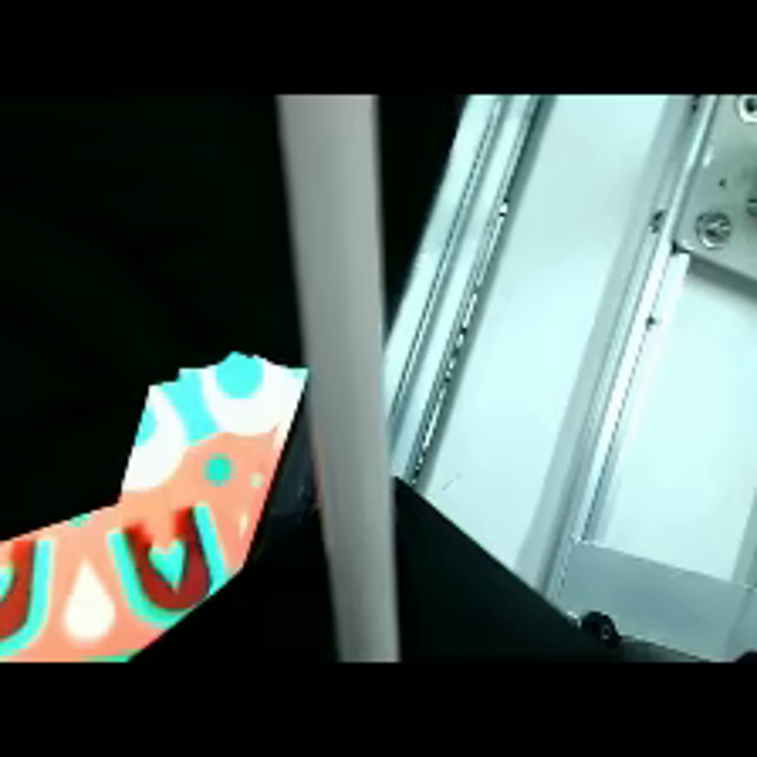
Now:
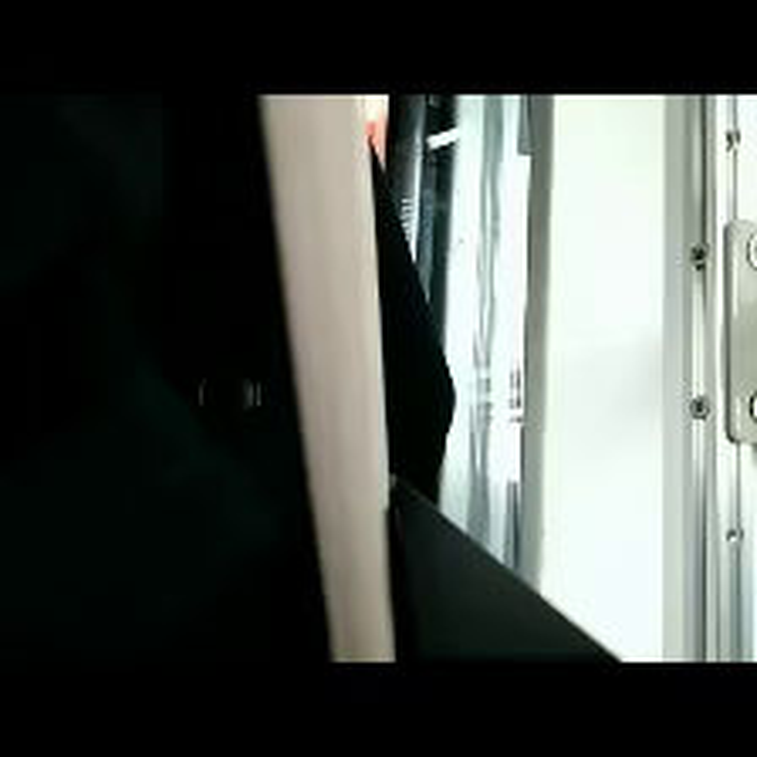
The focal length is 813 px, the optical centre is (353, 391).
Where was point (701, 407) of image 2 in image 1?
[658, 218]
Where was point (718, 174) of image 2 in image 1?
out of view
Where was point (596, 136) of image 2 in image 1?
out of view
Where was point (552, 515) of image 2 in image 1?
[508, 258]
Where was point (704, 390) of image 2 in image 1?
[664, 202]
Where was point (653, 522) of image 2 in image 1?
[591, 293]
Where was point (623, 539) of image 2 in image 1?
[562, 297]
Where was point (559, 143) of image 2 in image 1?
out of view
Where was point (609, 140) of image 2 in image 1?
out of view
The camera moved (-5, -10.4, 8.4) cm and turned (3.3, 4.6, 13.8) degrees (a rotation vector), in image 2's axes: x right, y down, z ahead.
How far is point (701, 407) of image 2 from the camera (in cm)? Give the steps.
In image 1: (658, 218)
Lens distortion: small
Without the rotation = (658, 218) rotated by (-3.3, -4.6, -13.8) degrees = (541, 212)
Shift in y = 212 − 407 = -195 px
Pixels from centre = 212 − 391 = -179 px
Depth = (focal length × move down − pixels from centre × move ahead) ÷ shift = (813 × (-10.4) − (-179) × 8.4) ÷ (-195) = (-8455.2 − (-1503.6)) ÷ (-195) = -6951.6 ÷ (-195) = 35.6 cm
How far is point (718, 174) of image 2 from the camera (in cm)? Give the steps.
In image 1: out of view, so can't triangulate
Depth by eye ≈ 36.8 cm
